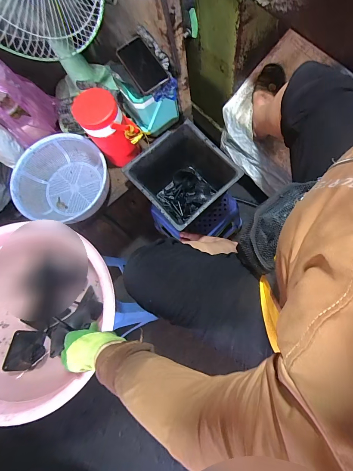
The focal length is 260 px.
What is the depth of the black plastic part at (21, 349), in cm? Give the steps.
Endpoints: (6, 353), (46, 353)
Real size ≈ 9.8 cm
Size in the image = 46 - 6 = 40 px
Depth = focal length × real size / size in the image = 260 × 9.8 / 40 = 63.7 cm
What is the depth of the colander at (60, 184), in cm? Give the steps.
Endpoints: (10, 178), (109, 178)
Real size ≈ 28.8 cm
Size in the image = 109 - 10 = 99 px
Depth = focal length × real size / size in the image = 260 × 28.8 / 99 = 75.6 cm
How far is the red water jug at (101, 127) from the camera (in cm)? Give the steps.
Endpoints: (80, 92), (134, 158)
Real size ≈ 23.4 cm
Size in the image = √((134 - 80)² + (158 - 92)²) = 85 px
Depth = focal length × real size / size in the image = 260 × 23.4 / 85 = 71.6 cm
